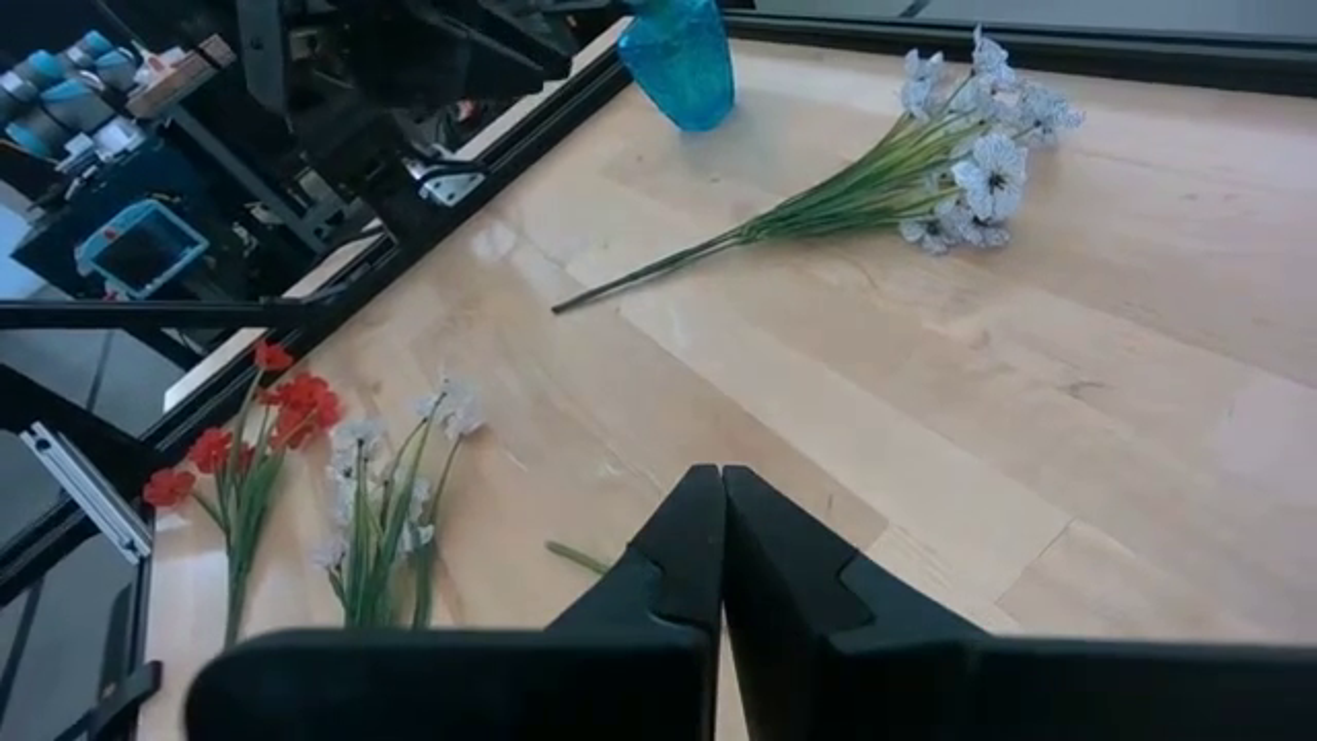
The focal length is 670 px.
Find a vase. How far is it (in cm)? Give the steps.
Pixel: (673, 50)
Edge pixels: (628, 65), (731, 65)
Apparent size = 731 - 628 = 103 px
True size ≈ 8.6 cm
Depth = focal length * true size / apparent size = 670 * 8.6 / 103 = 55.9 cm
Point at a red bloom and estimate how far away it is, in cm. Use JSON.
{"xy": [167, 490], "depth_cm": 59.2}
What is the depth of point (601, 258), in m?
0.53
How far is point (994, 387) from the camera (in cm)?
30.9
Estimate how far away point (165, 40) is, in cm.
254.0
